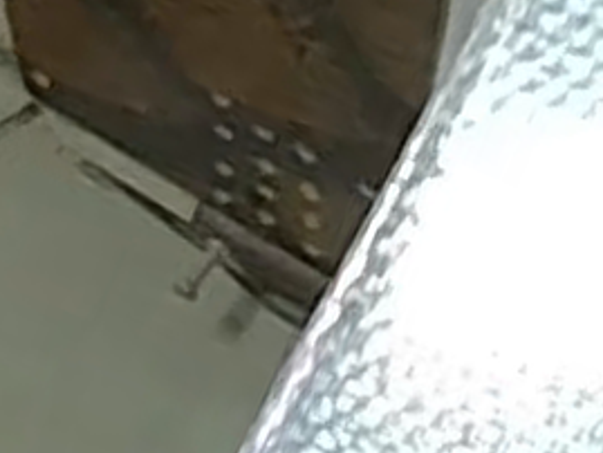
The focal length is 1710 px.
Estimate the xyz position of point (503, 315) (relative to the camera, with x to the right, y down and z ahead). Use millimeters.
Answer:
(76, 34, 646)

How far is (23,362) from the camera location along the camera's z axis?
1.475 metres

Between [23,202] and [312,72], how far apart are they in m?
0.451

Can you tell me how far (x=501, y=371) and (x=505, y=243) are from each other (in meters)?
0.049

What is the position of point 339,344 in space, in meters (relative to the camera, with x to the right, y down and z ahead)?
(0.015, 0.045, 0.659)

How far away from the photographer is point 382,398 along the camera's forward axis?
2.148 ft

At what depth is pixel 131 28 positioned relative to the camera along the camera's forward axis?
1.264m

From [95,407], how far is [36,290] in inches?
4.93

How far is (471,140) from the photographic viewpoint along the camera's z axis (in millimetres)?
658

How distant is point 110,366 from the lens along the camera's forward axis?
1450mm

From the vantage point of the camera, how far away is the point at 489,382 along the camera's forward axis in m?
0.644

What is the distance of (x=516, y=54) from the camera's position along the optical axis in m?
0.657

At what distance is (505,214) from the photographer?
65.1 centimetres

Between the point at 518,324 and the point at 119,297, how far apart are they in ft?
2.828

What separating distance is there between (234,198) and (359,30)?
9.85 inches

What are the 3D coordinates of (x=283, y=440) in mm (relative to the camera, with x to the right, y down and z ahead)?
(-7, 83, 661)

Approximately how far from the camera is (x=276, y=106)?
1224mm

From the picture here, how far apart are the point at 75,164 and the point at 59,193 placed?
0.045m
